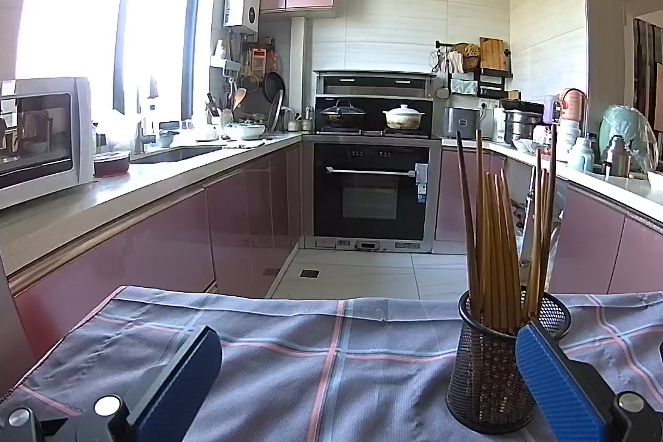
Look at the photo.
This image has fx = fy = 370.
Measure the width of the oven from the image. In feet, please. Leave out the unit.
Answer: 2.7
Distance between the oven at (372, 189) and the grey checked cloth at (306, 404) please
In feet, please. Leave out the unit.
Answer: 7.2
